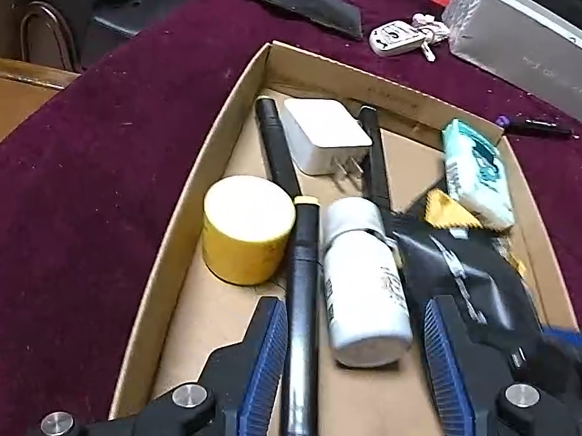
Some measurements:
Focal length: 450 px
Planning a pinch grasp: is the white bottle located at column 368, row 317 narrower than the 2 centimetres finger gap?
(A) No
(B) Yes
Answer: A
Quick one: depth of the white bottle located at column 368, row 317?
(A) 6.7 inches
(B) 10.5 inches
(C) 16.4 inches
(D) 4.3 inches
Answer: A
